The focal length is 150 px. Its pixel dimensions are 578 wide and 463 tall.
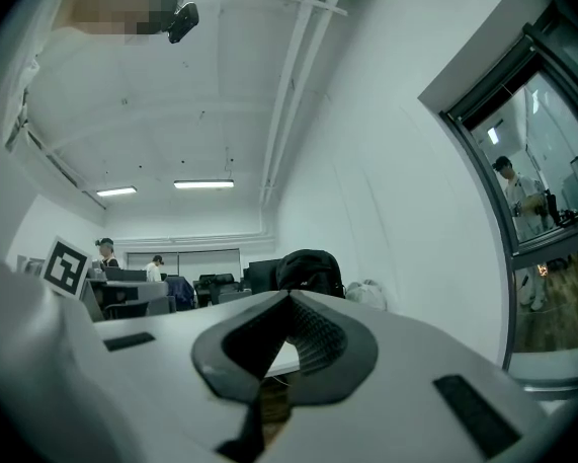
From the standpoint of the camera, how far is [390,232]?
822mm

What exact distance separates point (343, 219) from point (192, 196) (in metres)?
3.961

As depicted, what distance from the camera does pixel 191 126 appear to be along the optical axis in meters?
1.900

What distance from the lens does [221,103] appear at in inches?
65.39

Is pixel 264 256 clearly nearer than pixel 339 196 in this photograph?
No

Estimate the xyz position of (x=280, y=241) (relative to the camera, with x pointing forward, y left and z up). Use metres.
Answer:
(3.700, 0.197, -0.247)

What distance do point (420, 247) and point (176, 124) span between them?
3250mm

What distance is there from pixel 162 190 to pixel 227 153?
2219mm

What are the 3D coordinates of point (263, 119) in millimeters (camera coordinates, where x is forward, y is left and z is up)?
(2050, 414, 1776)

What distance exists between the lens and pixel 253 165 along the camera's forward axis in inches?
124.14

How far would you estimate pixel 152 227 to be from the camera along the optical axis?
320.3 cm

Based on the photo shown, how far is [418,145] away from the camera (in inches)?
21.66

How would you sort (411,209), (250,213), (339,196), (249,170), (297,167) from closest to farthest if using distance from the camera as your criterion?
(411,209)
(339,196)
(297,167)
(249,170)
(250,213)

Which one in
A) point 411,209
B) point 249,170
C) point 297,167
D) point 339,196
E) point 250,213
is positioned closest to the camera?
point 411,209

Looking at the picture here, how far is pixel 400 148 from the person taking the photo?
660mm

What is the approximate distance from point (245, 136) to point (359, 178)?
2.245m

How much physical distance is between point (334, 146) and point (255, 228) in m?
2.981

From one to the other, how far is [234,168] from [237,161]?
0.792 ft

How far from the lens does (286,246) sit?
3201 mm

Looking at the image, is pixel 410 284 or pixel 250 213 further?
pixel 250 213

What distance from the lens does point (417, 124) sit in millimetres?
516

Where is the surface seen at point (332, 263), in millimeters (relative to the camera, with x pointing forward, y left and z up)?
(695, -203, -153)
